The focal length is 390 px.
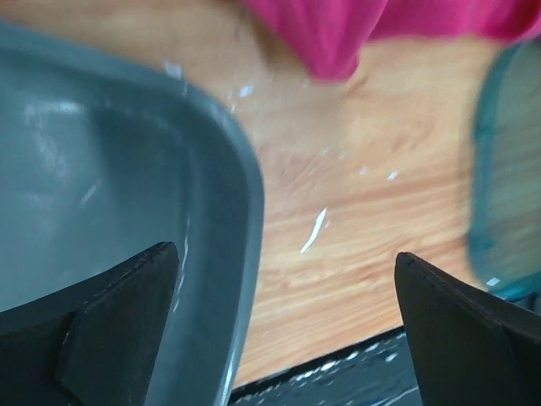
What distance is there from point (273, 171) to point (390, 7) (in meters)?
0.12

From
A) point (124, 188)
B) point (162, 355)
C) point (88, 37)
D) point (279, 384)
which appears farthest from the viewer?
point (279, 384)

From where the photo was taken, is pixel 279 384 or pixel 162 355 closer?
pixel 162 355

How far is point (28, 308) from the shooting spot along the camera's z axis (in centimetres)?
8.7

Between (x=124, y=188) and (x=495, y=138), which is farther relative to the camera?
(x=495, y=138)

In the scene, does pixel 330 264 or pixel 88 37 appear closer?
pixel 88 37

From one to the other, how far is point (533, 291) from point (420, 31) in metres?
0.32

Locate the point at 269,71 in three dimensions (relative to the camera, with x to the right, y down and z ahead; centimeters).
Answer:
(0.0, -7.9, 23.6)

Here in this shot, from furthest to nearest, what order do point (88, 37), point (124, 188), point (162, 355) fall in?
point (162, 355)
point (124, 188)
point (88, 37)

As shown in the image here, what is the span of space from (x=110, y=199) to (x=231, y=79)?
9.8 cm

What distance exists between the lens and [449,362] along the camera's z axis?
0.311 ft

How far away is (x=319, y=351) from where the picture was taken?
1.022ft

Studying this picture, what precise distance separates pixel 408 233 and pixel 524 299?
180 millimetres

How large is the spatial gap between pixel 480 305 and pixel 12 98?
22.2 centimetres

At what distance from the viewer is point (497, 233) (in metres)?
0.34

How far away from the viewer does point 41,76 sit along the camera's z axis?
0.644 feet

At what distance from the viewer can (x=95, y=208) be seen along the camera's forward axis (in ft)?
0.74

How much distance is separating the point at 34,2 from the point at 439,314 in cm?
22.0

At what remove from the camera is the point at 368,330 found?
1.062ft

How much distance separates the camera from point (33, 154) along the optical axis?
208 mm

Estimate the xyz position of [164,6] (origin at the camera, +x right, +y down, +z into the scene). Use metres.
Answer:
(-0.056, -0.104, 0.208)

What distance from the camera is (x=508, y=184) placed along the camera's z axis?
33.1 centimetres

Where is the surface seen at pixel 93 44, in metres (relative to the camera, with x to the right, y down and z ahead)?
(-0.090, -0.081, 0.203)
